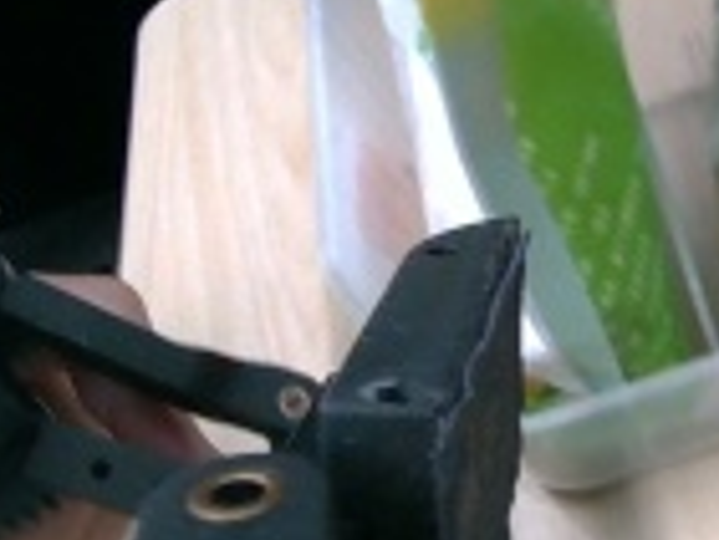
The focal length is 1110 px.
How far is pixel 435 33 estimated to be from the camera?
161 mm

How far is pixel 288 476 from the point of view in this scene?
0.074 metres

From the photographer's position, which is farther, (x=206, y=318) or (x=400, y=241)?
(x=206, y=318)

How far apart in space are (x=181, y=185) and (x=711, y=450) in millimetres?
229

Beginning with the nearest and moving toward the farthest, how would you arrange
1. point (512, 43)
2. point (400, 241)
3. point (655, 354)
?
point (512, 43) → point (655, 354) → point (400, 241)

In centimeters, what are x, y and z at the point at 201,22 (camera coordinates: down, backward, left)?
(-10.3, -48.5, 6.3)

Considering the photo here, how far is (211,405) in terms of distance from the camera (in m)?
0.190

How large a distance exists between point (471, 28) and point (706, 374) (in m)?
0.102

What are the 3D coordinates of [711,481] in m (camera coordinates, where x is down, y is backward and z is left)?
(0.052, -0.263, -0.086)

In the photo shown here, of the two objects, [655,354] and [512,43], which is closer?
[512,43]

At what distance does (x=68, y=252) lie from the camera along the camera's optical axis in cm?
141.1

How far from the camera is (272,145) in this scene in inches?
16.44

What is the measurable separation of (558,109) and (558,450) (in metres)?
0.077

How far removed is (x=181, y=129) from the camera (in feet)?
1.462

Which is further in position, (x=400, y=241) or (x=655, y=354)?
(x=400, y=241)

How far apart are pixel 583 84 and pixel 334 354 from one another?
5.47 inches

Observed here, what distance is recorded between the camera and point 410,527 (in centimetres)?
7.3

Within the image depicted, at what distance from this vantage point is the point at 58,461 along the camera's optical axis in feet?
0.623

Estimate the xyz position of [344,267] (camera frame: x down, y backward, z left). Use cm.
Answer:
(-0.1, -23.8, 0.2)

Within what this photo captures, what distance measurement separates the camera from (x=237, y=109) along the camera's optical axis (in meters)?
0.439

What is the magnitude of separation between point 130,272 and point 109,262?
1.033m

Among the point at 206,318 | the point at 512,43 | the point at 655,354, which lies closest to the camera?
the point at 512,43

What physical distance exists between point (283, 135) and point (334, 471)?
1.150ft
